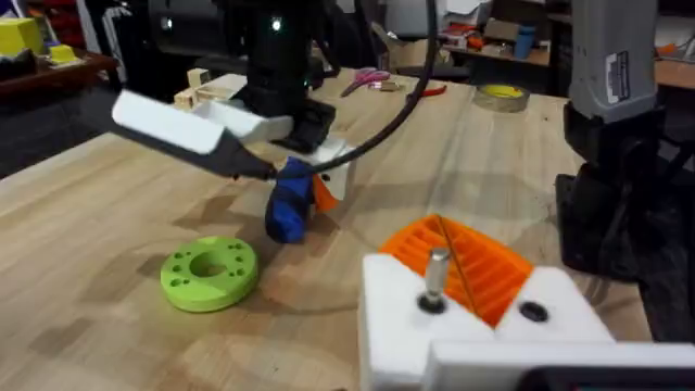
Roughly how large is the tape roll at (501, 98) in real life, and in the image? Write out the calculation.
Real size ≈ 10.4 cm
Opposite edges: (474, 98), (528, 98)
Size in the image = 528 - 474 = 54 px
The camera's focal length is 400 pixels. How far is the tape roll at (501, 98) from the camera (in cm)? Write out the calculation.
Depth = focal length * real size / size in the image = 400 * 10.4 / 54 = 77.0 cm
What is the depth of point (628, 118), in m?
0.372
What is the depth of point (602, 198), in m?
0.424
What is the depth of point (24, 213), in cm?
47.0
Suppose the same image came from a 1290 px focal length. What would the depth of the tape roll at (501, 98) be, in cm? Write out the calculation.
Depth = focal length * real size / size in the image = 1290 * 10.4 / 54 = 248.4 cm
